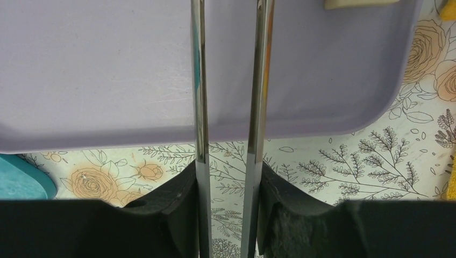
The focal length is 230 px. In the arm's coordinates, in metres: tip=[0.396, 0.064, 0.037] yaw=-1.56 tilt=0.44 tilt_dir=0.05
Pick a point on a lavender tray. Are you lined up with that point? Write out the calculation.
Lavender tray: at (95, 68)
Where the gripper would land: (229, 142)
Gap right in the image ≈ -0.089 m
Gap up in the image ≈ 0.053 m
Image right, in the arm's axes = (cos(yaw), sin(yaw)) = (cos(-1.56), sin(-1.56)) = (0.011, -1.000)
Image up, in the arm's axes = (-sin(yaw), cos(yaw)) = (1.000, 0.011)
Move = gap right * image right + gap up * image up = -0.089 * (0.011, -1.000) + 0.053 * (1.000, 0.011) = (0.052, 0.090) m
New position = tip + move = (0.396, 0.064) + (0.052, 0.090) = (0.448, 0.154) m
Distance to move = sqrt(0.052^2 + 0.090^2) = 0.104 m
Lined up (within 0.02 m)? 0.104 >= 0.02, so no
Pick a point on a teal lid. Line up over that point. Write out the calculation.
Teal lid: at (26, 184)
Where the gripper would land: (229, 142)
Gap right in the image ≈ -0.175 m
Gap up in the image ≈ -0.044 m
Image right, in the arm's axes = (cos(yaw), sin(yaw)) = (cos(-1.56), sin(-1.56)) = (0.011, -1.000)
Image up, in the arm's axes = (-sin(yaw), cos(yaw)) = (1.000, 0.011)
Move = gap right * image right + gap up * image up = -0.175 * (0.011, -1.000) + (-0.044) * (1.000, 0.011) = (-0.046, 0.175) m
New position = tip + move = (0.396, 0.064) + (-0.046, 0.175) = (0.350, 0.239) m
Distance to move = sqrt((-0.046)^2 + 0.175^2) = 0.181 m
Lined up before the move (within 0.02 m)? 0.181 >= 0.02, so no
